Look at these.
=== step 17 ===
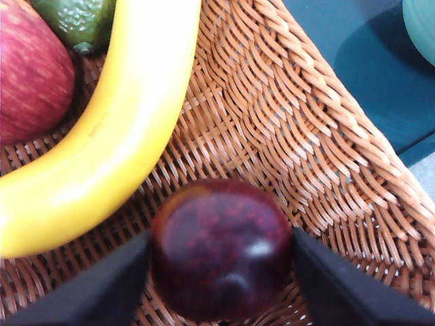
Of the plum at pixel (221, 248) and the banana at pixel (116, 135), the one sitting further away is the banana.
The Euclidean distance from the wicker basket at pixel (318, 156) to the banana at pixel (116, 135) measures 9.5cm.
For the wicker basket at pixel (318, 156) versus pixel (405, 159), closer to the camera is the wicker basket at pixel (318, 156).
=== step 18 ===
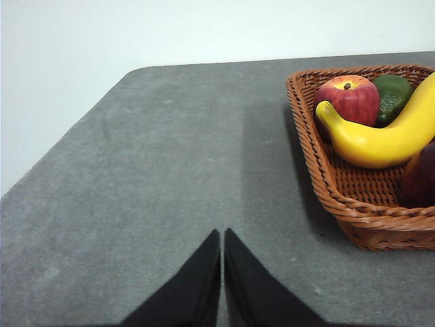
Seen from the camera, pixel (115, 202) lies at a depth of 32.2cm.
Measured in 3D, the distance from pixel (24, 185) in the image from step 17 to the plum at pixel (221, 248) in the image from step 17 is 8.3cm.
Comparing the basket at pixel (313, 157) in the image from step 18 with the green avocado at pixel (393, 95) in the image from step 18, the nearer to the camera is the basket.
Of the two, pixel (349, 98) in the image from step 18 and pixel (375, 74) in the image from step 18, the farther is pixel (375, 74) in the image from step 18.
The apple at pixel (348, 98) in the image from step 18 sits 31.9cm from the camera.
